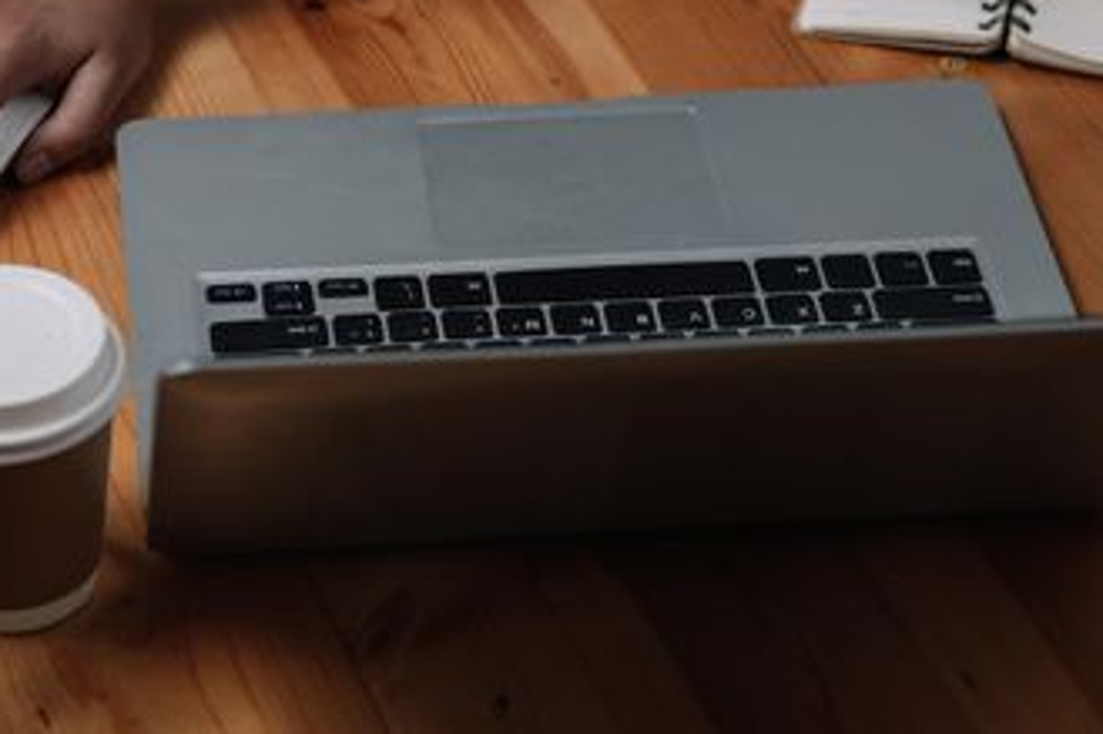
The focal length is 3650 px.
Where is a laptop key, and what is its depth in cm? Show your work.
Pixel: (625, 283)
Opposite edges: (497, 286), (752, 276)
Size in pixels = √((752 - 497)² + (286 - 276)²) = 255 px
True size ≈ 9.1 cm
Distance = focal length × true size / size in pixels = 3650 × 9.1 / 255 = 130.3 cm
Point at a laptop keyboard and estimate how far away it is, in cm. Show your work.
Pixel: (591, 303)
Opposite edges: (209, 316), (987, 289)
Size in pixels = √((987 - 209)² + (316 - 289)²) = 778 px
True size ≈ 27.8 cm
Distance = focal length × true size / size in pixels = 3650 × 27.8 / 778 = 130.4 cm
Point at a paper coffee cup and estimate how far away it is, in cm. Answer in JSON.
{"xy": [1, 437], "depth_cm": 113.4}
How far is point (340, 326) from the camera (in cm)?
129.1
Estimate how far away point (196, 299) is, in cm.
131.0
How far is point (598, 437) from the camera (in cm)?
119.2
